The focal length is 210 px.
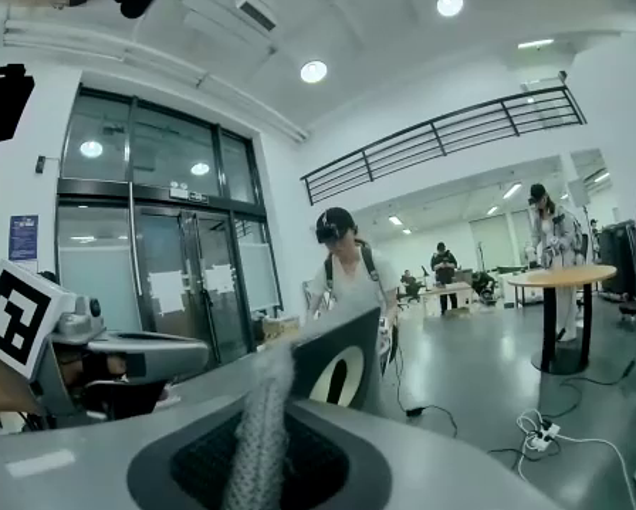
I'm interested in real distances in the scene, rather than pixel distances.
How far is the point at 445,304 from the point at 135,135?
670.0 cm

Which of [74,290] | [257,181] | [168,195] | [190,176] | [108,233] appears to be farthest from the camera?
[257,181]

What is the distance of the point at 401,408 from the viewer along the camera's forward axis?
4.459 feet

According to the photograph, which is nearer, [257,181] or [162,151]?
[162,151]

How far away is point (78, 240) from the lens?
60.11 inches

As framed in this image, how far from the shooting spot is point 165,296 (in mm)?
2316

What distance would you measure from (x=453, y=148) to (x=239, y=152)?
4316 millimetres

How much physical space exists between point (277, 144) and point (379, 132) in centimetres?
235.5

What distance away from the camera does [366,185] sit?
4571 mm

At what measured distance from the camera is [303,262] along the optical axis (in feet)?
15.15

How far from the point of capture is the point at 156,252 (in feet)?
7.73

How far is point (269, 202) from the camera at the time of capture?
4347 millimetres

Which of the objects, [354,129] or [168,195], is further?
[354,129]

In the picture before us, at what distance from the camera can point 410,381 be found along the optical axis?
1.77 meters

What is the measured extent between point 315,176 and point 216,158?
7.980 ft

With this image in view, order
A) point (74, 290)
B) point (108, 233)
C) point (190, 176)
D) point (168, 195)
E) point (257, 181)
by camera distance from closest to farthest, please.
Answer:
1. point (74, 290)
2. point (108, 233)
3. point (168, 195)
4. point (190, 176)
5. point (257, 181)

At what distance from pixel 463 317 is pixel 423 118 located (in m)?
3.98

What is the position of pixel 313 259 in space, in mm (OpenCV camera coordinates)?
(-110, 94, 5006)

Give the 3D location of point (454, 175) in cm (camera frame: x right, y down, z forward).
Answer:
(250.7, -146.9, 369.9)

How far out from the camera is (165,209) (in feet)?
8.45

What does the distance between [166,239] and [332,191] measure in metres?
3.72

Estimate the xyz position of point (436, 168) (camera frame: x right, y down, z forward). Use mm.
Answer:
(2240, -1635, 3873)

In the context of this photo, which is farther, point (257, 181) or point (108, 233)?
point (257, 181)
